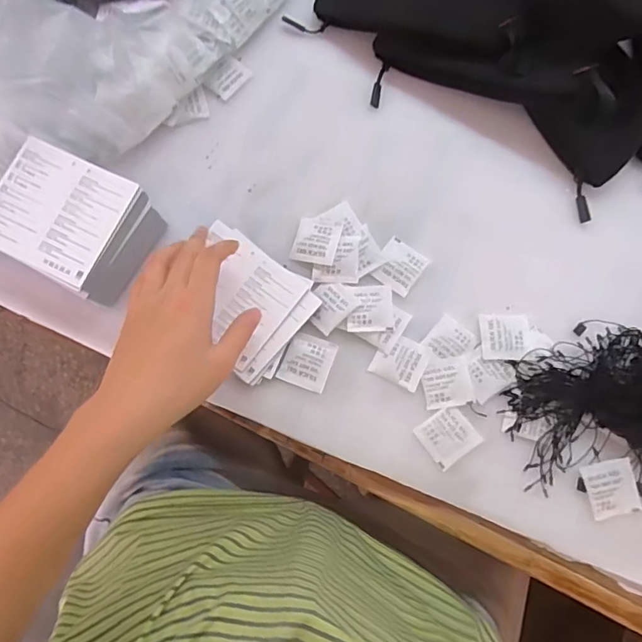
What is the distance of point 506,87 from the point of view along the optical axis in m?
0.443

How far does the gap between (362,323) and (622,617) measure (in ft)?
0.978

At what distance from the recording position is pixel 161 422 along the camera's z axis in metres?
0.312

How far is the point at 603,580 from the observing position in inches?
15.06

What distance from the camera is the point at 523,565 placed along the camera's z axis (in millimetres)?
392

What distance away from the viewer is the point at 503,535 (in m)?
0.392

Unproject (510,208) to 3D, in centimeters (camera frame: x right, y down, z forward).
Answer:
(16.9, -10.0, 44.7)

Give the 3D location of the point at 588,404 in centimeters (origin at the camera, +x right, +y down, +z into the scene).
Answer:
(21.1, 6.6, 39.7)

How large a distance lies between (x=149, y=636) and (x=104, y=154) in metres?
0.379

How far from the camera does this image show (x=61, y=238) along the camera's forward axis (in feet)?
1.231

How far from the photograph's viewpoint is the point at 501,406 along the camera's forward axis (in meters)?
0.406

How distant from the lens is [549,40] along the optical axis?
0.412 m

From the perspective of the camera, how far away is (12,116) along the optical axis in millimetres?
384

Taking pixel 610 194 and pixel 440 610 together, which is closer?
pixel 440 610

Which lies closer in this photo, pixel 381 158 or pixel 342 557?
pixel 342 557

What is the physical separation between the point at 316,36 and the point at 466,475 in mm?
423

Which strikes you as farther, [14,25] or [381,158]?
[381,158]

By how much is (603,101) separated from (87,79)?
0.409 metres

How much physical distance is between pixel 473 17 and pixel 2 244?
426mm

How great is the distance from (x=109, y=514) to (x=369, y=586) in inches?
9.55

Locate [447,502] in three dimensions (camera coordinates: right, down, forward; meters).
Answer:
(0.099, 0.142, 0.392)
